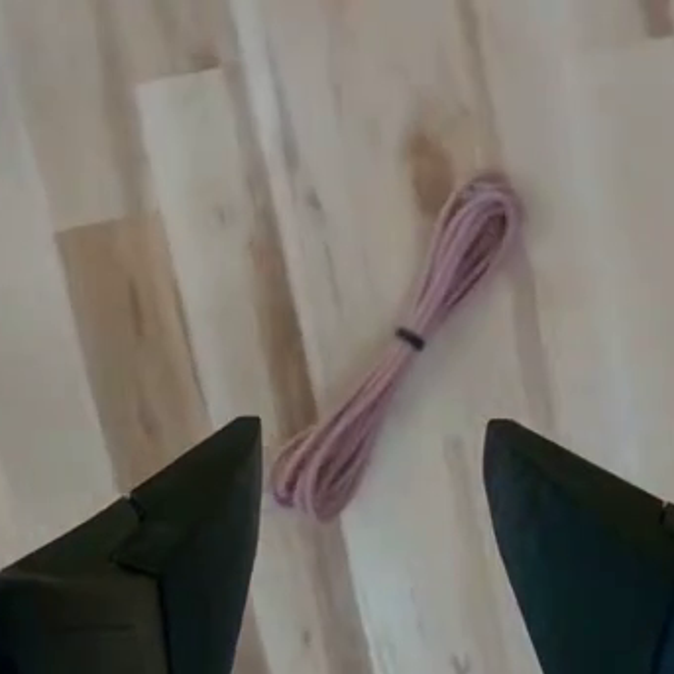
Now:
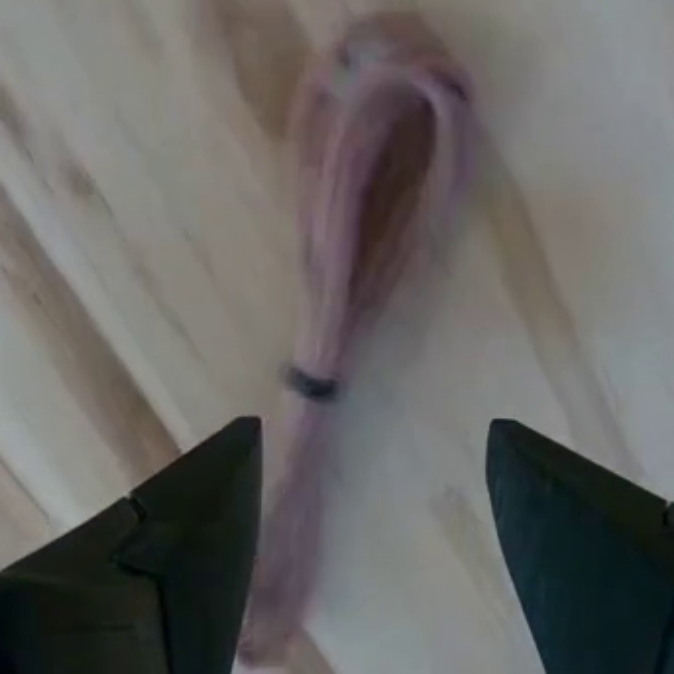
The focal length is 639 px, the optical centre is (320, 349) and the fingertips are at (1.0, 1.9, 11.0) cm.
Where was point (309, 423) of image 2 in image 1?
[399, 362]
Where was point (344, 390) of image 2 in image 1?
[422, 349]
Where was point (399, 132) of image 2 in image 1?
[486, 227]
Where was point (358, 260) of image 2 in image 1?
[452, 286]
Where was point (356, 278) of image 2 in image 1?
[449, 294]
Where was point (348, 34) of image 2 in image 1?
[473, 180]
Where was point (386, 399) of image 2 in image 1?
[440, 364]
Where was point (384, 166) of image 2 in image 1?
[477, 241]
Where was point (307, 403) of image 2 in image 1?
[403, 346]
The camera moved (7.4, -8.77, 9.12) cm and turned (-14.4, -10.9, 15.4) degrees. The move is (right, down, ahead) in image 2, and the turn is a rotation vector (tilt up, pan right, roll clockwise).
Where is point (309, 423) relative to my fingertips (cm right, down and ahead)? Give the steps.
Same point in image 1: (399, 362)
Lens distortion: small
Corrected for the turn = (399, 362) rotated by (14.4, 10.9, -15.4) degrees = (509, 156)
Disparity in y = 156 - 423 = -267 px
Pixels from centre = 156 - 349 = -193 px
Depth = (focal length * move down - pixels from centre * move ahead) / disparity = (639 * (-8.77) - (-193) * 9.12) / (-267) = (-5604.03 - (-1760.16)) / (-267) = -3843.87 / (-267) = 14.4 cm
Right of the camera = (x - centre x) * depth / focal length = (309 - 320) * 14.4 / 639 = -0.2 cm
Down from the camera = (y - centre y) * depth / focal length = (423 - 349) * 14.4 / 639 = 1.7 cm
From the fingertips = (right, down, depth) - fingertips = (-0.2, 1.7, 14.4) - (1.0, 1.9, 11.0) = (-1.2, -0.2, 3.4) cm
Is that point where the fingertips would close? no
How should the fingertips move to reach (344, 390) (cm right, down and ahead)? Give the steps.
Same point in image 1: (422, 349)
Lens distortion: small
Corrected for the turn = (422, 349) rotated by (14.4, 10.9, -15.4) degrees = (531, 135)
Disparity in y = 135 - 390 = -255 px
Pixels from centre = 135 - 349 = -214 px
Depth = (focal length * move down - pixels from centre * move ahead) / disparity = (639 * (-8.77) - (-214) * 9.12) / (-255) = (-5604.03 - (-1951.68)) / (-255) = -3652.35 / (-255) = 14.3 cm
Right of the camera = (x - centre x) * depth / focal length = (344 - 320) * 14.3 / 639 = 0.5 cm
Down from the camera = (y - centre y) * depth / focal length = (390 - 349) * 14.3 / 639 = 0.9 cm
From the fingertips = (right, down, depth) - fingertips = (0.5, 0.9, 14.3) - (1.0, 1.9, 11.0) = (-0.5, -1.0, 3.3) cm
Is that point where the fingertips would close? no
